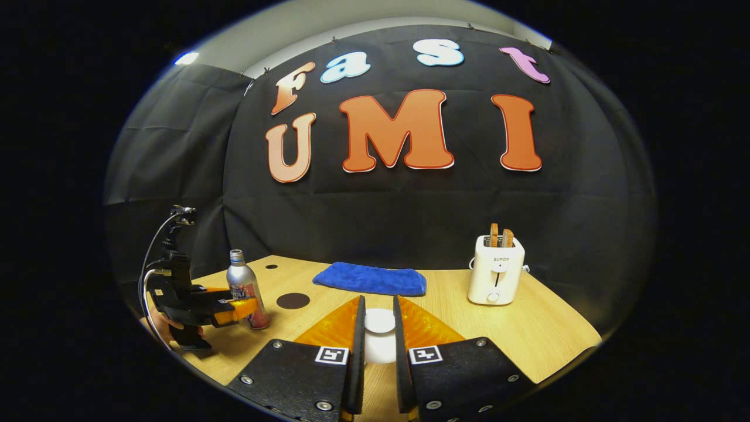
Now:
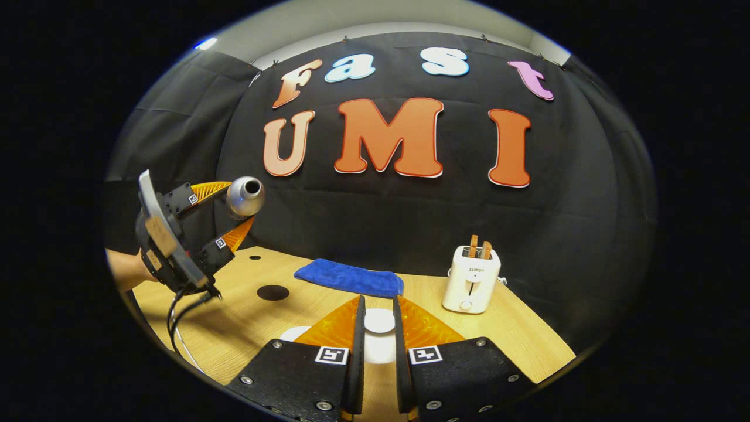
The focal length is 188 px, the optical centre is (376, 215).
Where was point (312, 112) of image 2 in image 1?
[312, 115]
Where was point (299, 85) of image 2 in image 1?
[295, 89]
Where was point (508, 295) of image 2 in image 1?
[533, 283]
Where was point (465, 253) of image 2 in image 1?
[486, 243]
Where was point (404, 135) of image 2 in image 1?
[410, 128]
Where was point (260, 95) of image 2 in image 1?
[257, 103]
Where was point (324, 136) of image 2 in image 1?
[329, 137]
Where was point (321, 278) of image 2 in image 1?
[341, 281]
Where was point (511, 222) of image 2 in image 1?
[528, 208]
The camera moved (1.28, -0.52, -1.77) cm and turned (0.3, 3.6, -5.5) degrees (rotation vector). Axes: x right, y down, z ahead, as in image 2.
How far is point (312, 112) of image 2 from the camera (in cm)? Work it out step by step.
Same point in image 1: (312, 115)
Lens distortion: too large to triangulate
Estimated depth: about 67.8 cm
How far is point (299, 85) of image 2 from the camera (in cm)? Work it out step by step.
Same point in image 1: (295, 89)
Lens distortion: too large to triangulate
Estimated depth: about 68.6 cm
